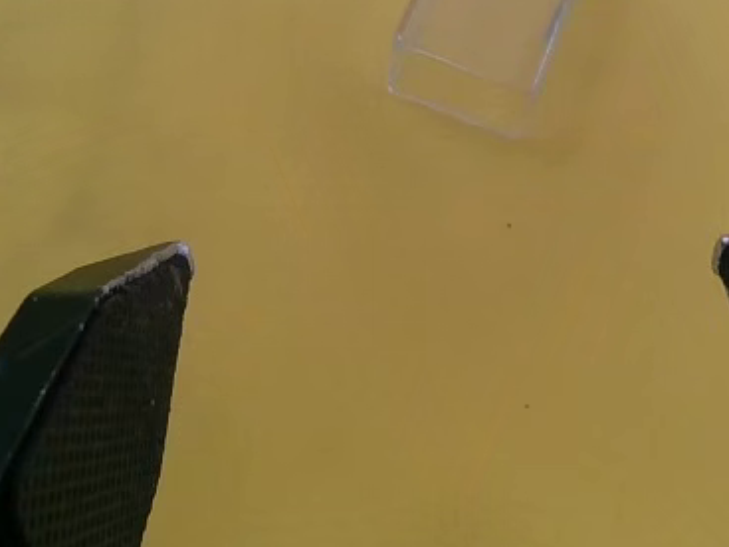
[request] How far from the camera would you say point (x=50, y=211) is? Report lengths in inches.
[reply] 6.7 inches
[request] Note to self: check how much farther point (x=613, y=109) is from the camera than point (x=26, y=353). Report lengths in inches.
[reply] 4.5 inches
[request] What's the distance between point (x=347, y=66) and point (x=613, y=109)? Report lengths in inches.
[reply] 2.6 inches
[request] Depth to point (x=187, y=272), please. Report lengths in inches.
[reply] 4.2 inches
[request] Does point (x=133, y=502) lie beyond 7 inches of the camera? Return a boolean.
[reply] False
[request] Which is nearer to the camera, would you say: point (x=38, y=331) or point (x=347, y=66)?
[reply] Point (x=38, y=331)
